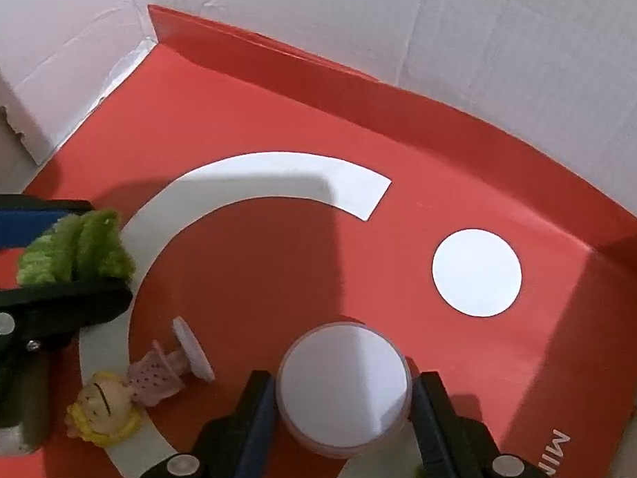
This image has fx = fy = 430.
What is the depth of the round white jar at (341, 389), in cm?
11.3
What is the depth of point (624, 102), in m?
0.10
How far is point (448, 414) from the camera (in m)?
0.09
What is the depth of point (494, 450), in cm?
8.1
